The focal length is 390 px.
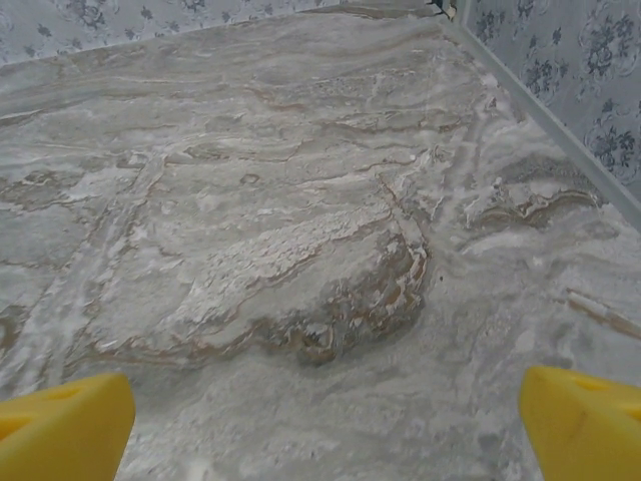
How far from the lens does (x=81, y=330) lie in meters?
0.226

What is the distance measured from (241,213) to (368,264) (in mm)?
95

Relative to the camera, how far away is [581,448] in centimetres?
7.4

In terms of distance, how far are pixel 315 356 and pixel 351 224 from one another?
3.54 inches

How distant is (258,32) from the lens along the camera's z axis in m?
0.425

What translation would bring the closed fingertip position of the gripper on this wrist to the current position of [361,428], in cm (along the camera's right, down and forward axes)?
(1.7, 5.3, 9.1)

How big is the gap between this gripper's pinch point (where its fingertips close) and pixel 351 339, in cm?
11.9

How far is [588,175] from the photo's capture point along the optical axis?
266mm

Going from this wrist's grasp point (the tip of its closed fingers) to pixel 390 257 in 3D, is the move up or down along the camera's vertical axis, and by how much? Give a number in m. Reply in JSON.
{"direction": "up", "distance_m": 0.025}

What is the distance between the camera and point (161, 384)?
0.204m

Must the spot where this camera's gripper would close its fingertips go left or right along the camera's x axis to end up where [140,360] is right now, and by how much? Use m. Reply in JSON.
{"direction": "left", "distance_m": 0.101}

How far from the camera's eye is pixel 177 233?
0.264m

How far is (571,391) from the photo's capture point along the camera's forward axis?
0.076 meters

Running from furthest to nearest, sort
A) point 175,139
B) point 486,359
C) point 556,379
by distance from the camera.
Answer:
point 175,139
point 486,359
point 556,379

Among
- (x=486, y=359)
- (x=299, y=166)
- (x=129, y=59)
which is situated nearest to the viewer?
(x=486, y=359)

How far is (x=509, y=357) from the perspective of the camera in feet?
0.648

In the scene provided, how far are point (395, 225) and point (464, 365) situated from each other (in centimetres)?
9.6

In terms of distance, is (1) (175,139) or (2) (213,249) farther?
(1) (175,139)

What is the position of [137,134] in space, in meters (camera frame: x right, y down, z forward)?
(-0.158, -0.090, 0.332)

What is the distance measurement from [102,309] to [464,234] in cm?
22.6

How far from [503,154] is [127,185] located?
281 mm

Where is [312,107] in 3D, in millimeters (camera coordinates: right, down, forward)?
(-8, -114, 336)

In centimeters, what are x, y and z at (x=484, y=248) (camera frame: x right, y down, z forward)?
(9.9, 0.5, 23.8)

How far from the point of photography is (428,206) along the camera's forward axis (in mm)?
262

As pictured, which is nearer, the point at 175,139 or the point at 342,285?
the point at 342,285

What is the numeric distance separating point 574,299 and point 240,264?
19.3cm
